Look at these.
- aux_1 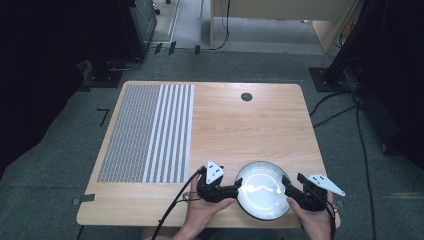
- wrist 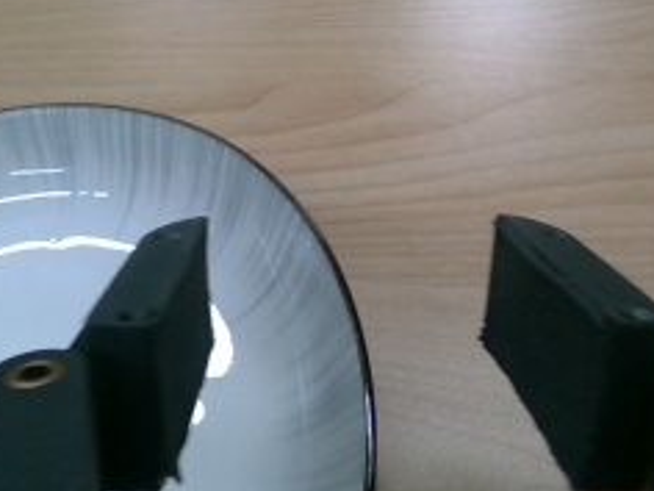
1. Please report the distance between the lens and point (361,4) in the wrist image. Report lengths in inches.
That's 10.0in.
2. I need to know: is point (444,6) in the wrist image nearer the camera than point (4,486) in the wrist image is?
No
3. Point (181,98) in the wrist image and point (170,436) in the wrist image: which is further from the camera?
Point (181,98) in the wrist image, I'd say.
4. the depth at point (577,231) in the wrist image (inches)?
Somewhere near 7.0in.
